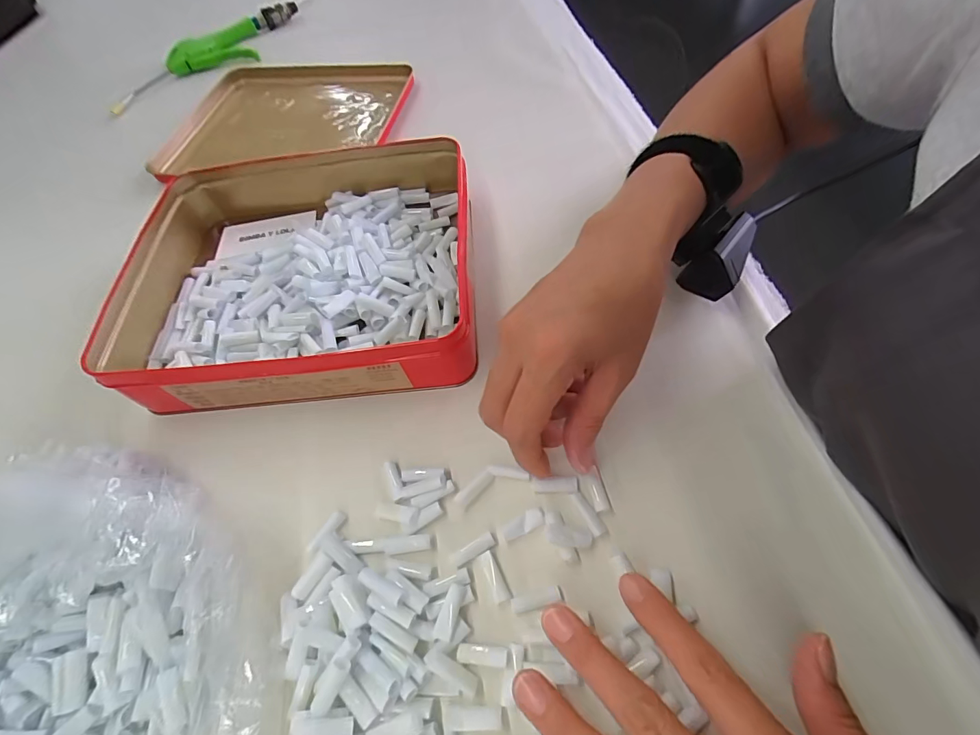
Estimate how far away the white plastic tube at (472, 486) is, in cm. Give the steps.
Endpoints: (456, 505), (492, 473)
Real span ≈ 2.9 cm
Span in the image = sqrt((492 - 456)^2 + (505 - 473)^2) = 48 px
Focal length ≈ 440 px
Depth = focal length * real span / span in the image = 440 * 2.9 / 48 = 26.6 cm
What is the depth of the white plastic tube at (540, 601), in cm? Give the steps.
Endpoints: (511, 608), (562, 593)
Real span ≈ 2.8 cm
Span in the image = sqrt((562 - 511)^2 + (608 - 593)^2) = 53 px
Depth = focal length * real span / span in the image = 440 * 2.8 / 53 = 23.2 cm
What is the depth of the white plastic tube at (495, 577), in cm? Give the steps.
Endpoints: (485, 551), (505, 602)
Real span ≈ 2.9 cm
Span in the image = sqrt((505 - 485)^2 + (602 - 551)^2) = 55 px
Depth = focal length * real span / span in the image = 440 * 2.9 / 55 = 23.2 cm
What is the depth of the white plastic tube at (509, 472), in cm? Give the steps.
Endpoints: (488, 469), (529, 475)
Real span ≈ 2.5 cm
Span in the image = sqrt((529 - 488)^2 + (475 - 469)^2) = 41 px
Depth = focal length * real span / span in the image = 440 * 2.5 / 41 = 26.8 cm
